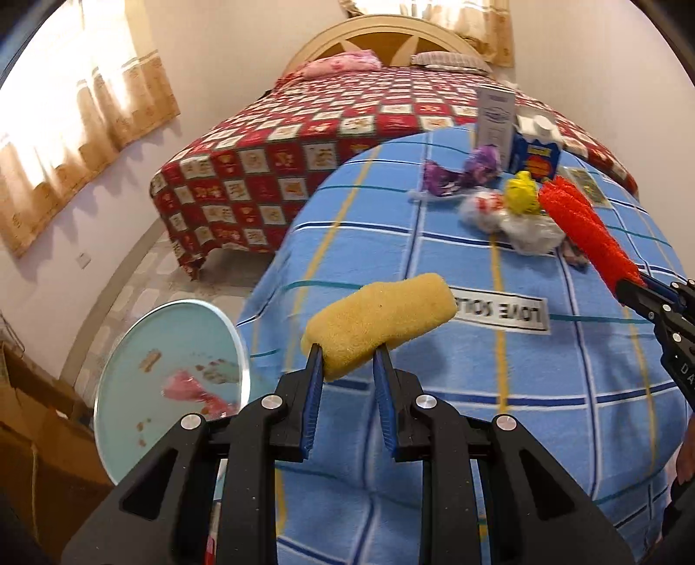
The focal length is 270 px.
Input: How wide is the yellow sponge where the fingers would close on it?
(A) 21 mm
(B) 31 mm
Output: (B)
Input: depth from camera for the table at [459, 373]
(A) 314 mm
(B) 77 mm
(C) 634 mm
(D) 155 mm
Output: (D)
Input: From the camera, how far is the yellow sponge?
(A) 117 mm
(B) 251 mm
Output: (A)
